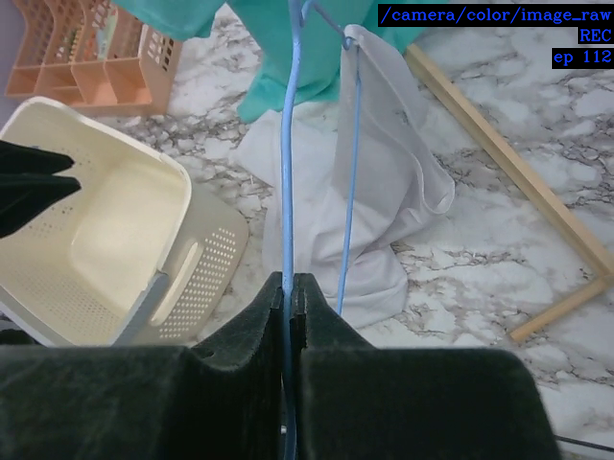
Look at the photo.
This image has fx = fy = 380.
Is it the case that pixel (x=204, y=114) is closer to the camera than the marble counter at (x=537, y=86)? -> nope
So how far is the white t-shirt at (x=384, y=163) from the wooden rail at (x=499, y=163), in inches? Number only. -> 8.1
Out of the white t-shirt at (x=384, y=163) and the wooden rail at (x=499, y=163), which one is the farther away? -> wooden rail
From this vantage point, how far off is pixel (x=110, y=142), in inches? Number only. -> 24.5
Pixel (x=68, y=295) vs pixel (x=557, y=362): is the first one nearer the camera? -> nope
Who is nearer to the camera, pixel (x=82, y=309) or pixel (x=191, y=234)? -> pixel (x=191, y=234)
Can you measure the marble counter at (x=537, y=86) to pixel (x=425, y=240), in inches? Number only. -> 10.9
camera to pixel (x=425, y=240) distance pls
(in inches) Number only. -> 21.0
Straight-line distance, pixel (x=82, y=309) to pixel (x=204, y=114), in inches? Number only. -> 15.4
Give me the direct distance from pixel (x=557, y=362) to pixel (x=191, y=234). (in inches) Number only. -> 18.5
